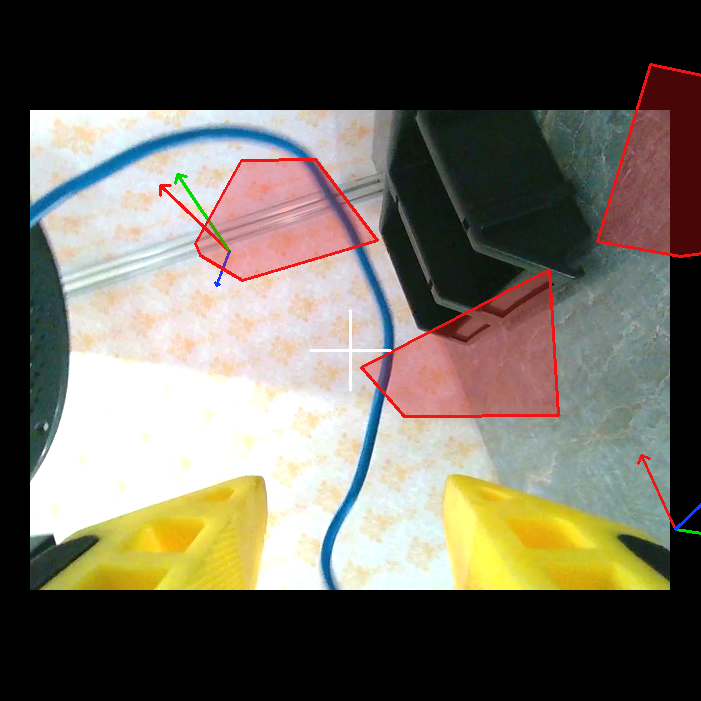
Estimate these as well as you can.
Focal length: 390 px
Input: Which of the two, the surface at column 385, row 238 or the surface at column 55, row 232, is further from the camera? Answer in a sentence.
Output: Of the surface at column 385, row 238 and the surface at column 55, row 232, the one with the larger depth is the surface at column 55, row 232.
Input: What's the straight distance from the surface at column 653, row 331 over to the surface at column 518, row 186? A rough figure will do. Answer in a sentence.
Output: The distance of the surface at column 653, row 331 from the surface at column 518, row 186 is about 0.12 m.
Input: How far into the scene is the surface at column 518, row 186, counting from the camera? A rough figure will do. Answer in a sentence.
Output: The z-distance from the camera to the surface at column 518, row 186 is 0.25 m.
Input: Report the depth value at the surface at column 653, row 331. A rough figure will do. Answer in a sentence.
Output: Looking through the camera, the surface at column 653, row 331 is about 0.23 m away.
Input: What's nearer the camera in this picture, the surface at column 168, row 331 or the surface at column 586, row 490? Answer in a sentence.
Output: In the comparison between the surface at column 168, row 331 and the surface at column 586, row 490, the closer to the camera is the surface at column 586, row 490.
